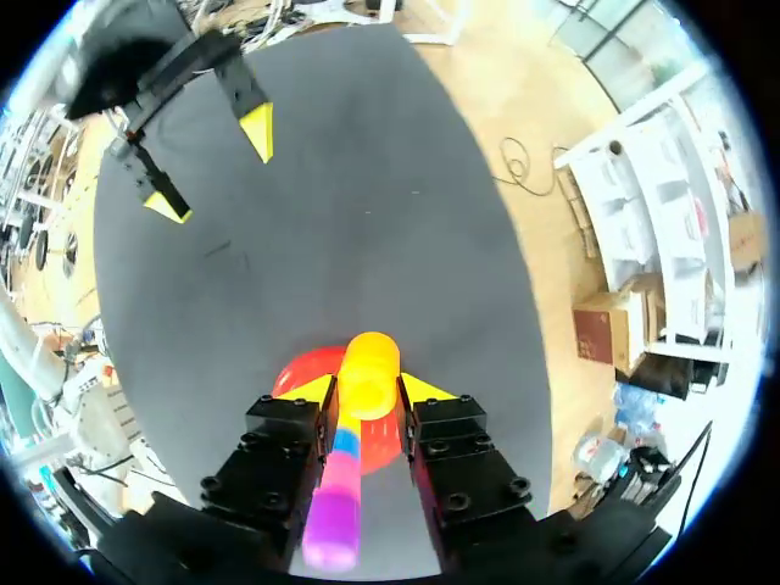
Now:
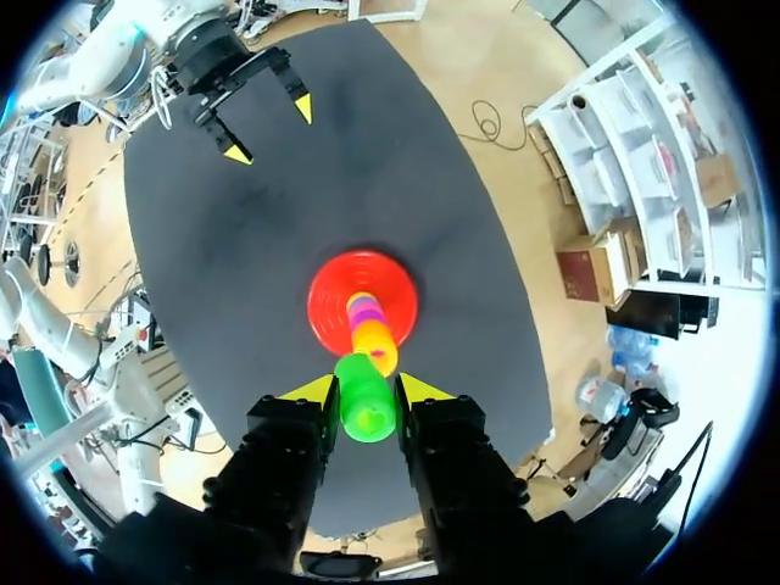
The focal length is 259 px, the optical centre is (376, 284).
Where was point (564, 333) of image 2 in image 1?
[571, 393]
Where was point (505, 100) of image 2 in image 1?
[535, 139]
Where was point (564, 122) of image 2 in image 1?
[597, 168]
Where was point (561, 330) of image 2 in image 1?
[568, 391]
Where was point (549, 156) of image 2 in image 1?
[576, 204]
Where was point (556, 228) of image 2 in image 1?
[575, 283]
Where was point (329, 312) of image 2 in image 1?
hidden
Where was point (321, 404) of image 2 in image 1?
on the gripper
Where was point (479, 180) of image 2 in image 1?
[521, 256]
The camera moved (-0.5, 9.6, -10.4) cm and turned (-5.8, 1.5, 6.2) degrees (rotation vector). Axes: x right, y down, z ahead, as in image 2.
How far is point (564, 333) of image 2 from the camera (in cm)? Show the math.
Match in image 1: (571, 393)
Lens distortion: too large to triangulate
Depth: about 126.2 cm
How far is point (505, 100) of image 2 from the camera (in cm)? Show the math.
Match in image 1: (535, 139)
Lens distortion: too large to triangulate
Depth: about 112.7 cm
